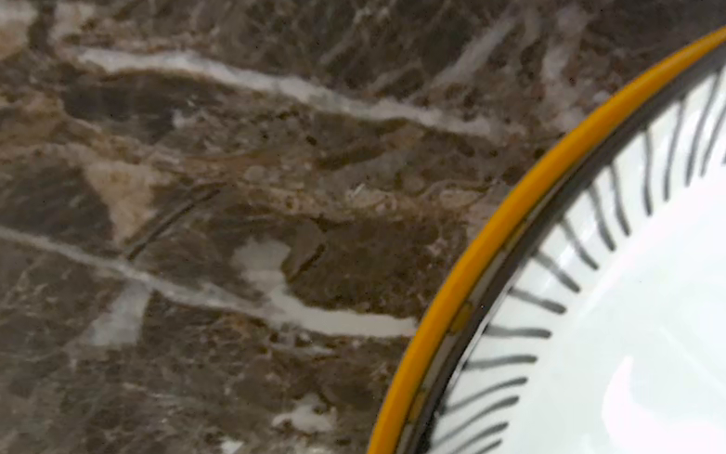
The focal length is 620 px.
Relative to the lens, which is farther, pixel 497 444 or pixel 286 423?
pixel 286 423

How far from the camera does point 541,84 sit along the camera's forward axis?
12.8 centimetres

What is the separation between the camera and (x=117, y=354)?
0.431 ft

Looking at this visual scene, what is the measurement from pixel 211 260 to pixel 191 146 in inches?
0.84

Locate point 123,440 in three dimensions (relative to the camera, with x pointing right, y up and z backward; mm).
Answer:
(-48, -41, -134)

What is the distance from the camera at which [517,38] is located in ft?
0.416

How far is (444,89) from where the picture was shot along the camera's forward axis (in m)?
0.128

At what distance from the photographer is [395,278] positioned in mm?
132

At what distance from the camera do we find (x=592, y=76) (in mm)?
129

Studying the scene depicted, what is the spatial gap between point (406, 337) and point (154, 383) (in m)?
0.052

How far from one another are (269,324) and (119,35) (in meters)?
0.058

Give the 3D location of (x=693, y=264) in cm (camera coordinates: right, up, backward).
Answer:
(6.4, -0.7, -11.4)

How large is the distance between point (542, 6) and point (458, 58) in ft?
0.066

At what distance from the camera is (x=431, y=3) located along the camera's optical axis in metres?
0.125

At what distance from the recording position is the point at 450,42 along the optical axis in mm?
126

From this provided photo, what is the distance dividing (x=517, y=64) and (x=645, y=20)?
2.9 cm

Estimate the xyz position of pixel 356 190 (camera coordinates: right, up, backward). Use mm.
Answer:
(-1, 7, -130)

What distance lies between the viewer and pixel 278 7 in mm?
124

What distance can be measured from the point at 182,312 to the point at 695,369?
0.104 meters
